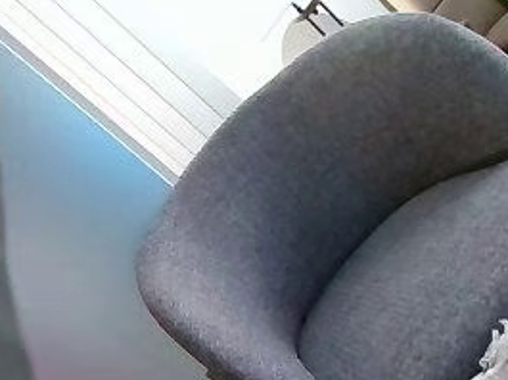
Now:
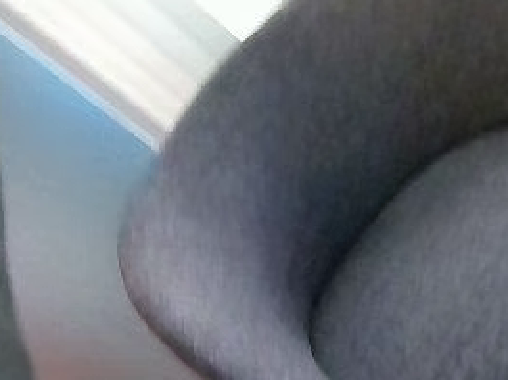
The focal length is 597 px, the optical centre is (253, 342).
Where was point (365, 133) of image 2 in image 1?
[347, 179]
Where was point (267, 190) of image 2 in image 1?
[264, 224]
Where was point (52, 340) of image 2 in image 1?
[71, 351]
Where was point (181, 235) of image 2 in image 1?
[189, 257]
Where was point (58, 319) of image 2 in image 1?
[77, 332]
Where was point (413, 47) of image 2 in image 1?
[384, 109]
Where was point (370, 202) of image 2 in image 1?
[352, 237]
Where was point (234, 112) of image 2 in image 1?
[238, 159]
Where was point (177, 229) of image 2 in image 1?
[186, 252]
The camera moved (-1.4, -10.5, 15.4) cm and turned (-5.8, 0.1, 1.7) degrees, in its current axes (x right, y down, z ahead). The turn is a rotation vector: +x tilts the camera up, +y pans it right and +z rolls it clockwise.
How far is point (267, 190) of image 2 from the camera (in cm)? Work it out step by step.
Match in image 1: (264, 224)
Lens distortion: small
Corrected for the turn = (264, 224) rotated by (5.8, -0.1, -1.7) degrees = (259, 159)
Shift in y = 159 - 190 = -31 px
Pixels from centre = 159 - 342 = -183 px
Depth = (focal length × move down - pixels from centre × move ahead) / shift = (597 × (-10.5) - (-183) × 15.4) / (-31) = (-6268.5 - (-2818.2)) / (-31) = -3450.3 / (-31) = 111.3 cm
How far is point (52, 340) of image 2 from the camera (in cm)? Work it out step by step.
Match in image 1: (71, 351)
Lens distortion: small
Corrected for the turn = (71, 351) rotated by (5.8, -0.1, -1.7) degrees = (69, 296)
Shift in y = 296 - 340 = -44 px
Pixels from centre = 296 - 342 = -46 px
Depth = (focal length × move down - pixels from centre × move ahead) / shift = (597 × (-10.5) - (-46) × 15.4) / (-44) = (-6268.5 - (-708.4)) / (-44) = -5560.1 / (-44) = 126.4 cm
